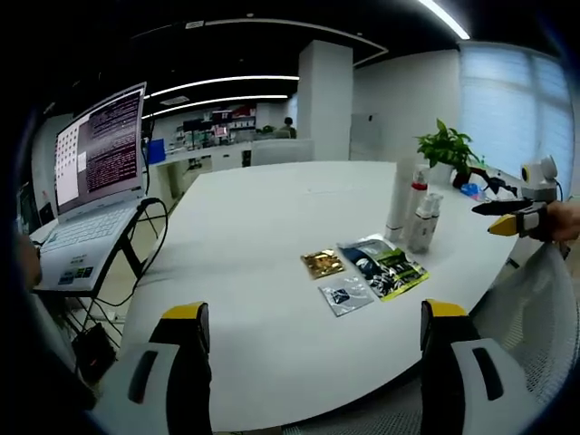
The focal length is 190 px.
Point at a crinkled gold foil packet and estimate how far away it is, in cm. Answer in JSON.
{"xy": [323, 263], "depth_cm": 33.5}
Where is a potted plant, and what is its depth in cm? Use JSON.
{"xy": [446, 149], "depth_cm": 79.9}
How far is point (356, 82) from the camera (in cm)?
297.6
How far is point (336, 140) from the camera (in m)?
2.862
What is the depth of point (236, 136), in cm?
417.2
